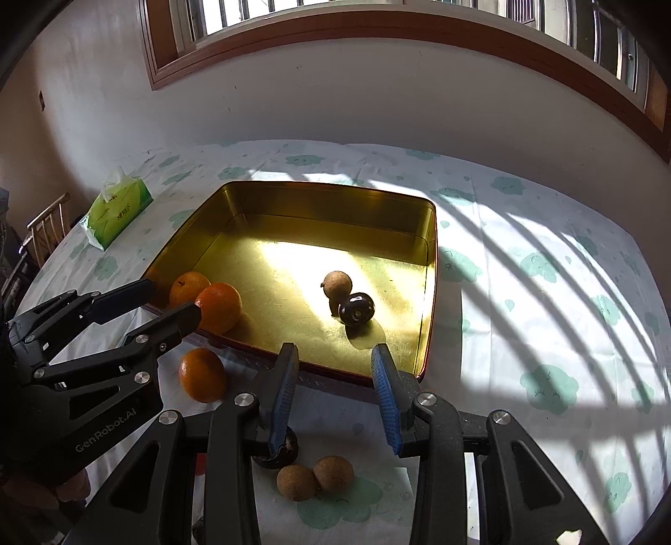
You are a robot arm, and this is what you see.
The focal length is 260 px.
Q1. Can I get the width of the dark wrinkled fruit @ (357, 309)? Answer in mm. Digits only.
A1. 28

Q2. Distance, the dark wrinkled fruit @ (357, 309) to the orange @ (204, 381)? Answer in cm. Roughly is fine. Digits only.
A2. 12

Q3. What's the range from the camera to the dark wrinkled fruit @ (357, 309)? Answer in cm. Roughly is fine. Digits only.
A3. 19

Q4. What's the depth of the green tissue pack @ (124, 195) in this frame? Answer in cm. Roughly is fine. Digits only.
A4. 31

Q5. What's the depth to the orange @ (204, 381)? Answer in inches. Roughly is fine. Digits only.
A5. 6

